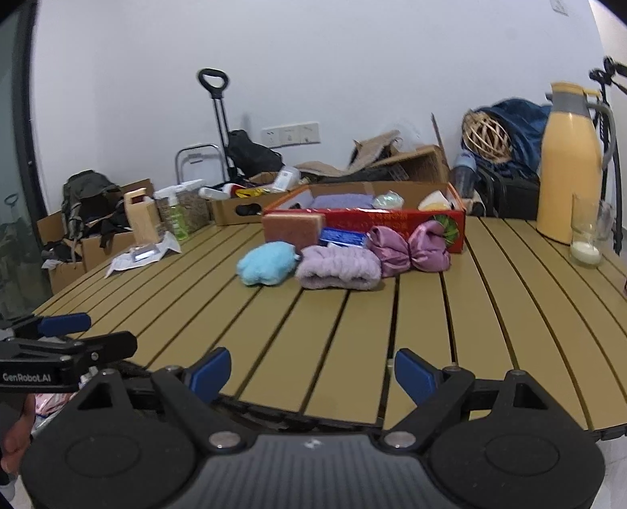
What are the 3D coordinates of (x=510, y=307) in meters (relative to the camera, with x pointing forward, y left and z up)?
(0.281, -0.224, -0.055)

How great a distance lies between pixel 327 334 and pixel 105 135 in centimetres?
189.5

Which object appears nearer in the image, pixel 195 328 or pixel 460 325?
pixel 460 325

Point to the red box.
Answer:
(393, 222)

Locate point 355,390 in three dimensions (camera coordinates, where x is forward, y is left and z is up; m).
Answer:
(0.218, -0.034, -0.107)

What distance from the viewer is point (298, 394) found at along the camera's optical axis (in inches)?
8.69

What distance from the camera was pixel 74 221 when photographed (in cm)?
112.8

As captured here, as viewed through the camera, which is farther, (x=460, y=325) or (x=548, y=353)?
(x=460, y=325)

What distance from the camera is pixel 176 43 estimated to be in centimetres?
111.3

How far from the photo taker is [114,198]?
1.394m

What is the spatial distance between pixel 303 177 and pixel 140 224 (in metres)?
0.484

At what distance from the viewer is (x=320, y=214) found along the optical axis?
0.438 metres

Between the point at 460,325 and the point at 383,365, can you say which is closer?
the point at 383,365

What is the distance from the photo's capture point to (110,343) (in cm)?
15.4

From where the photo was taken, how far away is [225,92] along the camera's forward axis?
1.187 metres

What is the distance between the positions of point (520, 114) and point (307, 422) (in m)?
1.103

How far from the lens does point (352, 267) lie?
35.0 cm

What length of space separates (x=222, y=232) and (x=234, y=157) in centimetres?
49.5
